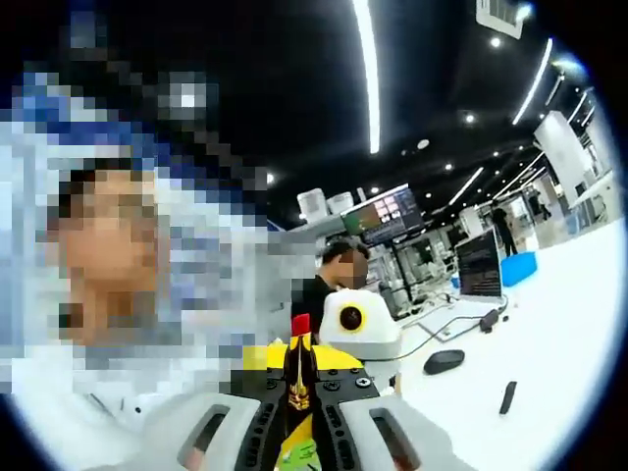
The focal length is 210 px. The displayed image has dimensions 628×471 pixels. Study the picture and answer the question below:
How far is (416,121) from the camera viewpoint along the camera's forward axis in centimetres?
232.2

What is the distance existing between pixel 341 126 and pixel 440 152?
214.7cm

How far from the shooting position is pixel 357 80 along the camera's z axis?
1.723 metres

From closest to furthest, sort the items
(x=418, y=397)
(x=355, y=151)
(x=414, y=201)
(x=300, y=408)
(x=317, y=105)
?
(x=300, y=408) → (x=418, y=397) → (x=414, y=201) → (x=317, y=105) → (x=355, y=151)

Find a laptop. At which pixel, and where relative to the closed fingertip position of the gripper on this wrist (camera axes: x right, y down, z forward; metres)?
(481, 265), offset (0.617, 0.011, 0.405)

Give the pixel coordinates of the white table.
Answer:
(559,324)

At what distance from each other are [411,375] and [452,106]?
138.46 inches

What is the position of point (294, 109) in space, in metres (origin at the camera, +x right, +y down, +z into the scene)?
(-0.104, -1.605, 2.038)

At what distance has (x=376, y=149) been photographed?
258.0 centimetres

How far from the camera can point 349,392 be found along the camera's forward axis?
2.64 inches

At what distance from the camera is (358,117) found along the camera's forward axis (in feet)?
7.304

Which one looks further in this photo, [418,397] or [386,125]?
[386,125]

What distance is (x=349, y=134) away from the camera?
8.226 ft

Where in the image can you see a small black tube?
[507,397]

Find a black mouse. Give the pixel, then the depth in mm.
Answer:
(444, 362), 309 mm

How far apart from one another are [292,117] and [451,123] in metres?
2.597

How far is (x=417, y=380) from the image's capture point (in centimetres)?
33.3

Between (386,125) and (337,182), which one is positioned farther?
(337,182)

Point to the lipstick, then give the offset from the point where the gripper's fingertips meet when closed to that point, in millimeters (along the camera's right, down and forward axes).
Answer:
[299, 364], offset (-13, 6, -33)

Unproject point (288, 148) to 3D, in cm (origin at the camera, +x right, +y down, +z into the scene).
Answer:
(-20.3, -134.5, 261.4)

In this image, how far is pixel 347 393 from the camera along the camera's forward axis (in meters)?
0.066

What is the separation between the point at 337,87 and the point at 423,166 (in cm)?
247.6
